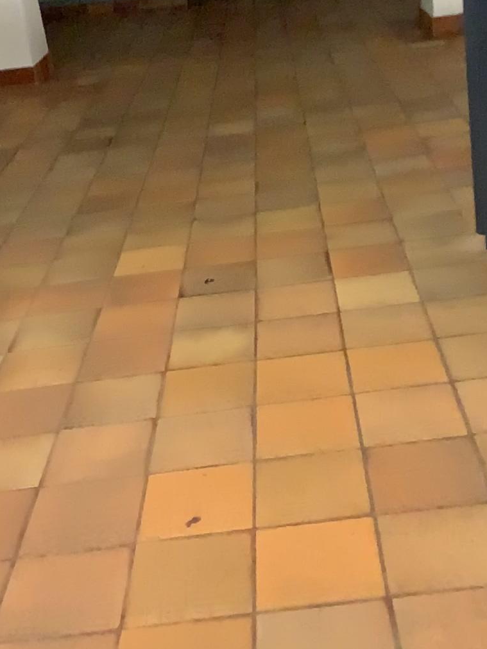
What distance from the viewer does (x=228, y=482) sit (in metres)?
2.35

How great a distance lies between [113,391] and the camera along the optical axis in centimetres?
282

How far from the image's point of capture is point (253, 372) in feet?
9.21

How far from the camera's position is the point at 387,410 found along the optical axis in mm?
2529

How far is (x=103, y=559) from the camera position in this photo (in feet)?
7.10

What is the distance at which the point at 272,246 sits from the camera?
3.62 metres

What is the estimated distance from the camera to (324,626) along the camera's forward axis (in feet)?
6.20

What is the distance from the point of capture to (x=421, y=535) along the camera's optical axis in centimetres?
208

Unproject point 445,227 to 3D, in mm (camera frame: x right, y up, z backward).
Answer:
(714, 341, -3562)

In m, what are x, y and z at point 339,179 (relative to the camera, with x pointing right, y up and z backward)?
(0.40, 0.60, -4.19)

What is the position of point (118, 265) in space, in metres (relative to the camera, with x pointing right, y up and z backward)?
(-0.45, 0.21, -3.64)

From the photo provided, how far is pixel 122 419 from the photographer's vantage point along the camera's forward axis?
2.67m
